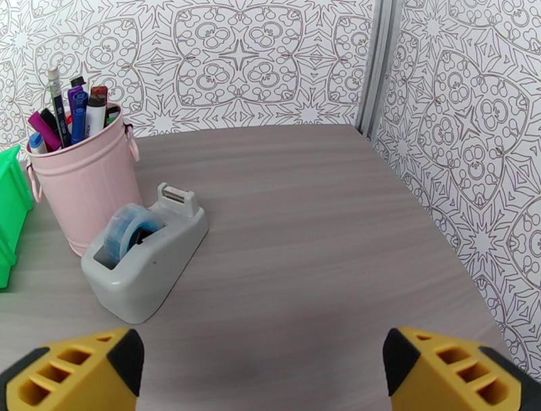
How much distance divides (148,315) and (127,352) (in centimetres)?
12.0

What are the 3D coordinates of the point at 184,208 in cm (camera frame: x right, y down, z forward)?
(-7.0, 0.0, 23.0)

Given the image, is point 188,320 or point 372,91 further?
point 372,91

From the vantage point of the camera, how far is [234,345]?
0.597 feet

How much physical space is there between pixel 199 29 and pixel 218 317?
376 millimetres

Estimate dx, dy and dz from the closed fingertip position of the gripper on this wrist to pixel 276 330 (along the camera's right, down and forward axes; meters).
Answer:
(0.003, 0.039, 0.103)

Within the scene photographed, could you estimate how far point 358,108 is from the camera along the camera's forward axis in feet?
1.596

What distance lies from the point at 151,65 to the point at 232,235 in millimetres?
296

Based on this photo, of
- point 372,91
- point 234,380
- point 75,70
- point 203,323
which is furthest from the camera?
point 372,91

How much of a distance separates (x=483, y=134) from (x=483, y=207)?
0.090m

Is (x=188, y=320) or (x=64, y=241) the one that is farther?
(x=64, y=241)

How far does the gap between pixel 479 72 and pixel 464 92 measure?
0.130 feet

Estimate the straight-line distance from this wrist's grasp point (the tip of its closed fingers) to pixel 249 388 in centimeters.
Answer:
9.8

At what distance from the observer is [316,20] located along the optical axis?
366mm

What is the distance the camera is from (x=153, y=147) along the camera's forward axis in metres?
0.373

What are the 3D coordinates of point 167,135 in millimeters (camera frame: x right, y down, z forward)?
(-153, -111, 401)

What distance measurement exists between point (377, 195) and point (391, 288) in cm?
13.0

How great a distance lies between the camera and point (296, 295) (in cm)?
21.6

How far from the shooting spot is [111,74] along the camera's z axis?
347mm

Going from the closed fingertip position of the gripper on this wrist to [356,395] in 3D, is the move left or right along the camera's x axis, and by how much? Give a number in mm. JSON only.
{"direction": "right", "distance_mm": 58}

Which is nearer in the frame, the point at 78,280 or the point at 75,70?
the point at 78,280

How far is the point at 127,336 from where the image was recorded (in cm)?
8.1

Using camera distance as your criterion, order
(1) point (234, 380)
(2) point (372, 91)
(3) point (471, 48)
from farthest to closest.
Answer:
(2) point (372, 91) → (3) point (471, 48) → (1) point (234, 380)

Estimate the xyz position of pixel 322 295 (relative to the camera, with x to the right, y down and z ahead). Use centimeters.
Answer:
(4.3, 6.8, 21.7)

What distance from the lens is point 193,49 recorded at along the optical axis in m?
0.360

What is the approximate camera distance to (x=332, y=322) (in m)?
0.198

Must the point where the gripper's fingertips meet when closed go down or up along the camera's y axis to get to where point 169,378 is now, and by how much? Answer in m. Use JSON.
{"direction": "down", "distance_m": 0.066}
